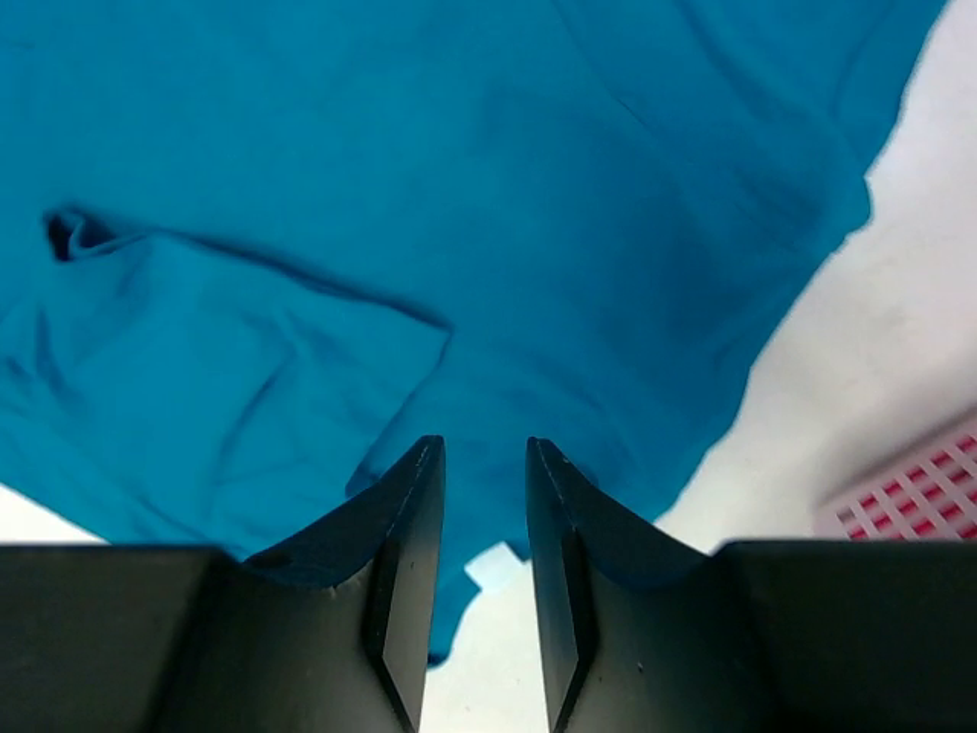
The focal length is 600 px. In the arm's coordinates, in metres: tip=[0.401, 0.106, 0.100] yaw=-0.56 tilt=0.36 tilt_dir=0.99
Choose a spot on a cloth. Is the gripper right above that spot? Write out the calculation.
Cloth: at (385, 222)
Going straight down, the gripper lands at: (484, 310)
Offset right in the image ≈ -0.034 m
Offset up in the image ≈ 0.033 m
Image right, in the arm's axes = (cos(yaw), sin(yaw)) = (cos(-0.56), sin(-0.56)) = (0.847, -0.531)
Image up, in the arm's axes = (-sin(yaw), cos(yaw)) = (0.531, 0.847)
Move = offset right · image right + offset up · image up = -0.034 · (0.847, -0.531) + 0.033 · (0.531, 0.847) = (-0.011, 0.046) m
Goal = tip + move = (0.401, 0.106) + (-0.011, 0.046) = (0.390, 0.152) m
Distance to move = √((-0.011)² + 0.046²) = 0.047 m
Lined up (within 0.02 m)? 0.047 ≥ 0.02, so no
